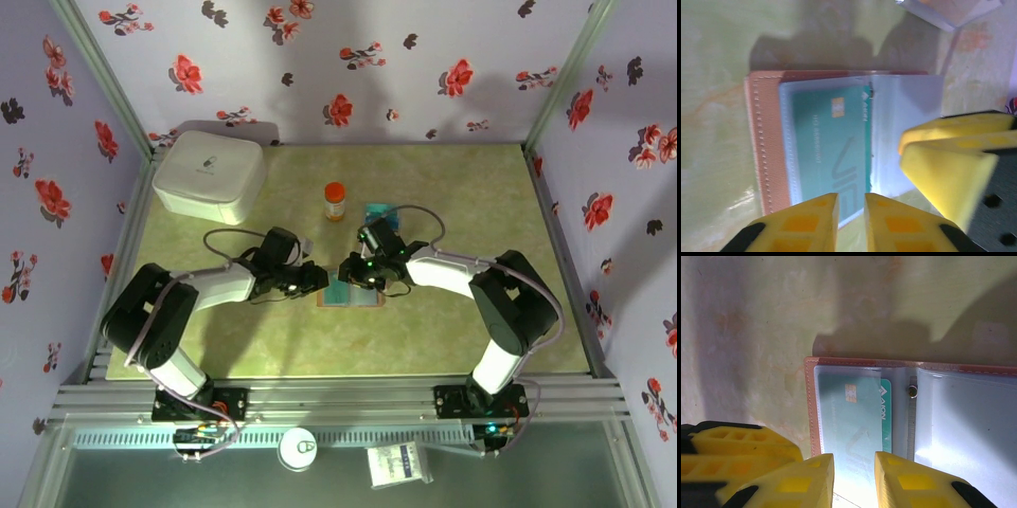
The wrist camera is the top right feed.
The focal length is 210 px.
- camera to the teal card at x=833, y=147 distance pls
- About 5in.
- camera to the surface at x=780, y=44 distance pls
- About 4in.
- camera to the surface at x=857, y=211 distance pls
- About 6in.
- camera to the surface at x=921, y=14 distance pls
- About 7in.
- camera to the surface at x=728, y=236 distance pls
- About 4in.
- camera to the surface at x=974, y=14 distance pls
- About 8in.
